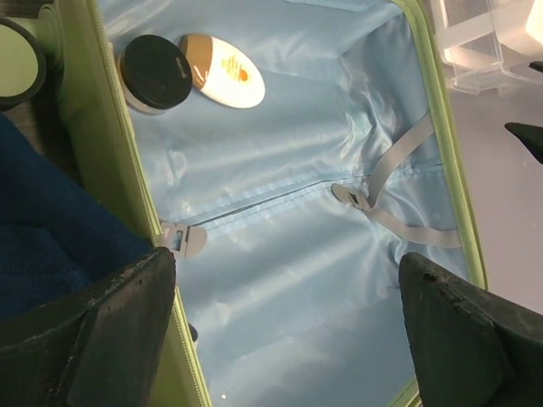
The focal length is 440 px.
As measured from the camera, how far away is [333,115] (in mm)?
533

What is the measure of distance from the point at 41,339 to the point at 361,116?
1.706 feet

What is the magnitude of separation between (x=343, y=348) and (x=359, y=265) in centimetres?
9.8

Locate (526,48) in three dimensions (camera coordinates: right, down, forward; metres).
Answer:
(0.295, -0.179, 0.485)

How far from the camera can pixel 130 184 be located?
10.00 inches

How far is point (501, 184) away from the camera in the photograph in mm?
721

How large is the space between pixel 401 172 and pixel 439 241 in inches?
4.03

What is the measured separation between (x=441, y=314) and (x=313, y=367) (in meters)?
0.39

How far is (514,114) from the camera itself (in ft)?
2.25

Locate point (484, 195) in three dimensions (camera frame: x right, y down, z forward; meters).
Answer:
(0.375, -0.014, 0.744)

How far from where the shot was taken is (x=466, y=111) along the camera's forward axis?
73.8cm

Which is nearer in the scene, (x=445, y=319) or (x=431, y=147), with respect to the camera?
(x=445, y=319)

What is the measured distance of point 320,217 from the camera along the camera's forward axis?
50.5 centimetres

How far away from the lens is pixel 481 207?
2.466ft

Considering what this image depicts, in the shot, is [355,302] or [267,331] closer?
[267,331]

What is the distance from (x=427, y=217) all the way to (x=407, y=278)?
45.9 cm

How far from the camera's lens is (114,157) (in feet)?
0.86

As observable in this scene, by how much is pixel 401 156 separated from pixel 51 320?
521 mm

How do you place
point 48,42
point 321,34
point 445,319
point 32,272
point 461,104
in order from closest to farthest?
point 445,319, point 32,272, point 48,42, point 321,34, point 461,104

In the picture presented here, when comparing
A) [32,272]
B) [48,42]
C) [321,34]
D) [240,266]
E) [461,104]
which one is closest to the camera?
[32,272]

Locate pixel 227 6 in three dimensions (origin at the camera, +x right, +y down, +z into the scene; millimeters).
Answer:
(-39, -177, 392)

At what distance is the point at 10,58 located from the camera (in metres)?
0.28

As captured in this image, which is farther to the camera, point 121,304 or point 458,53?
point 458,53
